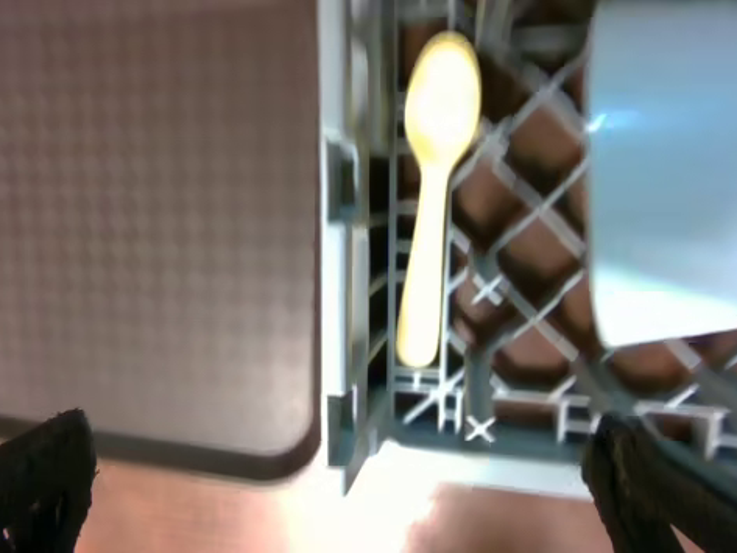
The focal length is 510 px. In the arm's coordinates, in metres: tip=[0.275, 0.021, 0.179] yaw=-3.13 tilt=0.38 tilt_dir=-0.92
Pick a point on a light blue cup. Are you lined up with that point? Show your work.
Light blue cup: pixel (698, 164)
Where the gripper would land: (412, 299)
Offset right in the picture ≈ 0.081 m
Offset up in the picture ≈ 0.057 m
Picture right, in the arm's axes = (cos(yaw), sin(yaw)) = (cos(-3.13), sin(-3.13)) = (-1.000, -0.012)
Picture up, in the arm's axes = (-sin(yaw), cos(yaw)) = (0.012, -1.000)
Move = offset right × picture right + offset up × picture up = 0.081 × (-1.000, -0.012) + 0.057 × (0.012, -1.000) = (-0.080, -0.058) m
Target = tip + move = (0.275, 0.021) + (-0.080, -0.058) = (0.195, -0.037) m
Distance to move = √((-0.080)² + (-0.058)²) = 0.099 m
Lined up (within 0.02 m)? 0.099 ≥ 0.02, so no
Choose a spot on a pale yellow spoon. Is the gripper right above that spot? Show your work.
Pale yellow spoon: pixel (433, 195)
Where the gripper would land: (412, 299)
Offset right in the picture ≈ 0.010 m
Offset up in the picture ≈ 0.052 m
Picture right, in the arm's axes = (cos(yaw), sin(yaw)) = (cos(-3.13), sin(-3.13)) = (-1.000, -0.012)
Picture up, in the arm's axes = (-sin(yaw), cos(yaw)) = (0.012, -1.000)
Move = offset right × picture right + offset up × picture up = 0.010 × (-1.000, -0.012) + 0.052 × (0.012, -1.000) = (-0.009, -0.052) m
Target = tip + move = (0.275, 0.021) + (-0.009, -0.052) = (0.266, -0.031) m
Distance to move = √((-0.009)² + (-0.052)²) = 0.053 m
Lined up (within 0.02 m)? 0.053 ≥ 0.02, so no
